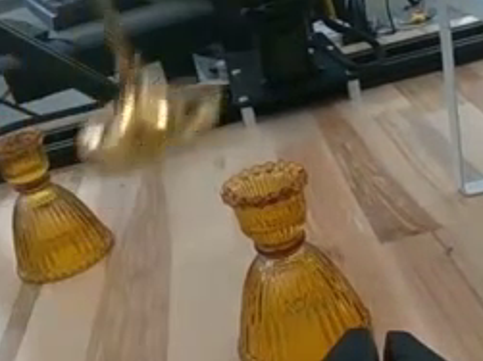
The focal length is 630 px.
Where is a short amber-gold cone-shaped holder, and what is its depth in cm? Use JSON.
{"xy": [64, 242], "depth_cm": 41.9}
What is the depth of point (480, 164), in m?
0.440
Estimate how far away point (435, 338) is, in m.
0.299
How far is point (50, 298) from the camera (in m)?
0.401
